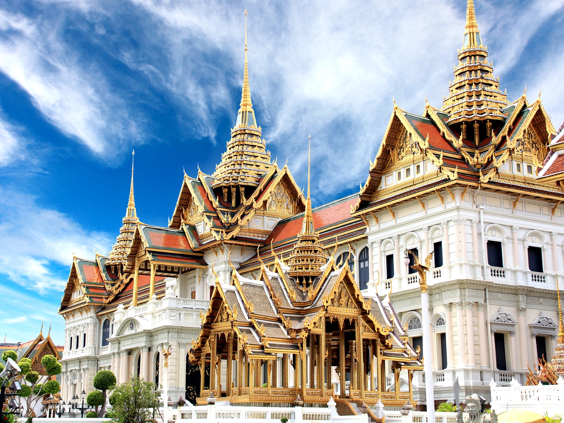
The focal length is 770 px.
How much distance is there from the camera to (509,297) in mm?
29951

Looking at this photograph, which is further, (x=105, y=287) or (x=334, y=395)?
(x=105, y=287)

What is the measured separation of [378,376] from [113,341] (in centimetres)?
3097

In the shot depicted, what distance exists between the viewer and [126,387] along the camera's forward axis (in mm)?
21981

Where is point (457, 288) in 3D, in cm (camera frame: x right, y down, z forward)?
(658, 289, 2899)

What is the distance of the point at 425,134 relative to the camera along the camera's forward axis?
3228cm

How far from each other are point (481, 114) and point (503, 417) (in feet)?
67.6

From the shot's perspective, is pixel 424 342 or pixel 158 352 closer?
pixel 424 342

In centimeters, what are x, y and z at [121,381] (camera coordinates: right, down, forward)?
(-953, 1010, 4548)

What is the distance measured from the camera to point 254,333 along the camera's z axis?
17664 millimetres

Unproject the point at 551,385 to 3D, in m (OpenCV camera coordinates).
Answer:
(6.79, 4.39, 19.50)

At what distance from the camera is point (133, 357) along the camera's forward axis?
4543 cm

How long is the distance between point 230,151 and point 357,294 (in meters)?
32.1

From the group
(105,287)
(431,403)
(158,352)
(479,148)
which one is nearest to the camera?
(431,403)

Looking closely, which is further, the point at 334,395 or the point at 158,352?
the point at 158,352

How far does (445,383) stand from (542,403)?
9153mm

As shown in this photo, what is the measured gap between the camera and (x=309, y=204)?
2126cm

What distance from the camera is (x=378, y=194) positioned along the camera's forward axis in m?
33.8

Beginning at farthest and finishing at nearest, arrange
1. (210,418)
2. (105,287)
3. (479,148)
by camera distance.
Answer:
(105,287) → (479,148) → (210,418)

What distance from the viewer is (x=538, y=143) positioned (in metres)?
32.6

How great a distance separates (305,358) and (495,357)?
13592mm

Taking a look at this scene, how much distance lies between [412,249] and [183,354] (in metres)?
15.8

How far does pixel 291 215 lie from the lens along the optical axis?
155ft
